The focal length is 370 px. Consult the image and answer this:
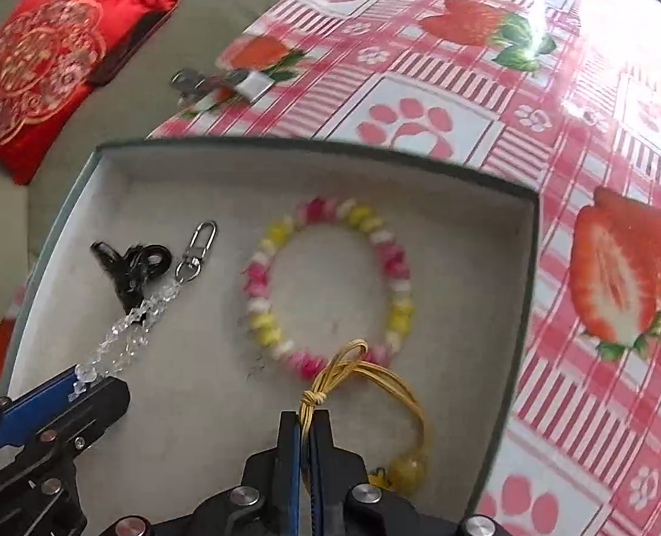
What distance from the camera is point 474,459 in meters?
0.105

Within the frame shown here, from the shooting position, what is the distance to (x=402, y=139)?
167mm

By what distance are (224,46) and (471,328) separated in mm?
414

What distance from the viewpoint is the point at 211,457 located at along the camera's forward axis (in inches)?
4.89

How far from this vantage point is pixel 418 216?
0.448ft

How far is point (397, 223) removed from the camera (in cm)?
13.9

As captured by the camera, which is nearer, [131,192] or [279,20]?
[131,192]

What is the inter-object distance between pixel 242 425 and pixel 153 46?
543 mm

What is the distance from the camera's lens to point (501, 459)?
0.359 ft

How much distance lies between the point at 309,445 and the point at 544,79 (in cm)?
22.3

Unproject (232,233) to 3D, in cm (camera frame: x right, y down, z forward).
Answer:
(-4.3, -1.6, 15.8)

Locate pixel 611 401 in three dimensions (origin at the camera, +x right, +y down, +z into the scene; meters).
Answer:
(0.113, 0.046, 0.107)

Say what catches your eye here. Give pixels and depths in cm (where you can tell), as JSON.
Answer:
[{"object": "shallow grey tray", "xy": [310, 152], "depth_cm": 13.5}, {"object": "pink strawberry tablecloth", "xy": [609, 160]}, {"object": "pink-yellow bead bracelet", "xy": [327, 286]}, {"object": "yellow cord charm", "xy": [370, 389]}, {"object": "clear crystal keychain", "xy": [130, 329]}]

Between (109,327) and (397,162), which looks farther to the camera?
(109,327)

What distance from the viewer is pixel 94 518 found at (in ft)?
0.396

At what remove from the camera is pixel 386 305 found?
0.132 meters

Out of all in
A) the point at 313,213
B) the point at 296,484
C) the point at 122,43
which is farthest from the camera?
the point at 122,43
